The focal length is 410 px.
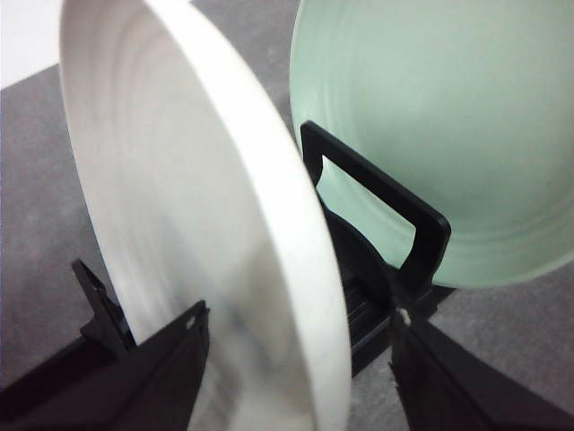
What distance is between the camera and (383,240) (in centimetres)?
24.9

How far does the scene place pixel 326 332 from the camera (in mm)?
83

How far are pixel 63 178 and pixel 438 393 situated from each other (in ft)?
1.193

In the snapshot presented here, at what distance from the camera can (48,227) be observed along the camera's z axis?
0.324m

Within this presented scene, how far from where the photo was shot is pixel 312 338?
80 millimetres

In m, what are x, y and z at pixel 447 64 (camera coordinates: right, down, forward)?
(0.079, -0.081, 0.219)

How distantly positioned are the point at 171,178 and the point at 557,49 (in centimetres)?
17.7

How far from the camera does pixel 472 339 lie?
23.3 centimetres

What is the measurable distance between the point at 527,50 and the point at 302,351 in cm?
17.9

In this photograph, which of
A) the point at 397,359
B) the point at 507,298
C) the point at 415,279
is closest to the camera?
the point at 397,359

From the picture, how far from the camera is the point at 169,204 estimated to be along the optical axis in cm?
19.4

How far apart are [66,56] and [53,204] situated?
20.3 centimetres

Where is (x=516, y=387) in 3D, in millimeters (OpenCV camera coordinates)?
(43, 34, 81)

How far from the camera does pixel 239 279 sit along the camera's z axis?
0.159m

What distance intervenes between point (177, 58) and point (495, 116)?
0.154 meters

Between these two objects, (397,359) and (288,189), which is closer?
(288,189)

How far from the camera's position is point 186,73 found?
14.0 cm

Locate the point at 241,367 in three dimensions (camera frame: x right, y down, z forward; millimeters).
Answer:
(-24, 63, 169)

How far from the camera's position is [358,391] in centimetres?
22.3

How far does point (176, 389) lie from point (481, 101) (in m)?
0.192

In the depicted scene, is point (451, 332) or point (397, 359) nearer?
point (397, 359)

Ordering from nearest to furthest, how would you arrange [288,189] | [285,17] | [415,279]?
[288,189]
[415,279]
[285,17]

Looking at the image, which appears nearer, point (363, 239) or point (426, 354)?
point (426, 354)
